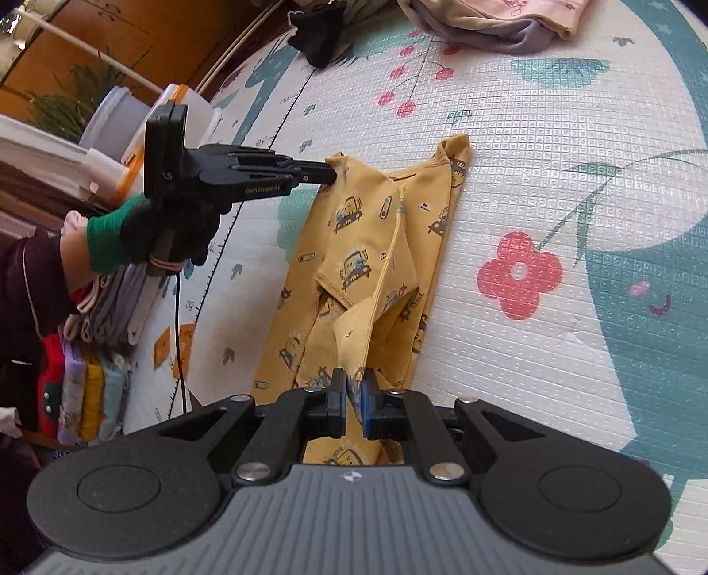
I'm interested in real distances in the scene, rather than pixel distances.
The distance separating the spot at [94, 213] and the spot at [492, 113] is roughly ninety-six centimetres.
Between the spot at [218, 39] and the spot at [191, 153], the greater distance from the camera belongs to the spot at [218, 39].
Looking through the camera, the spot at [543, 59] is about twenty-two centimetres away.
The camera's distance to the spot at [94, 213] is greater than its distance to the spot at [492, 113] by forty-five centimetres.
